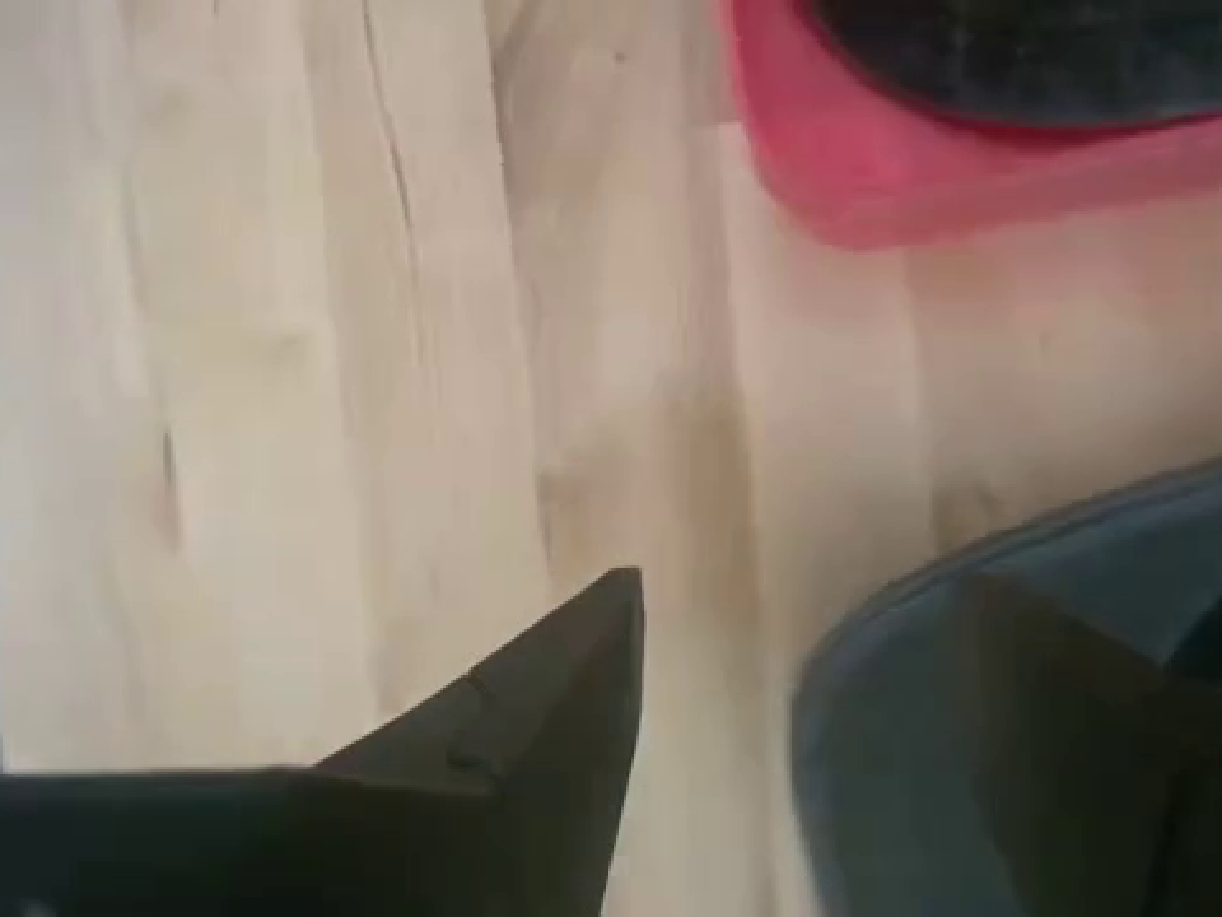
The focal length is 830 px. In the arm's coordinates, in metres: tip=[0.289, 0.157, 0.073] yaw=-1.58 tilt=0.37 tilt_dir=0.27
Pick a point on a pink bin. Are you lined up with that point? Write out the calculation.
Pink bin: pixel (892, 177)
Spot straight below the gripper: (809, 542)
Offset right in the picture ≈ 0.018 m
Offset up in the picture ≈ 0.084 m
Picture right, in the arm's axes = (cos(yaw), sin(yaw)) = (cos(-1.58), sin(-1.58)) = (-0.009, -1.000)
Picture up, in the arm's axes = (-sin(yaw), cos(yaw)) = (1.000, -0.009)
Move = offset right * picture right + offset up * picture up = 0.018 * (-0.009, -1.000) + 0.084 * (1.000, -0.009) = (0.084, -0.019) m
New position = tip + move = (0.289, 0.157) + (0.084, -0.019) = (0.373, 0.138) m
Distance to move = sqrt(0.084^2 + (-0.019)^2) = 0.086 m
Lined up (within 0.02 m)? 0.086 >= 0.02, so no
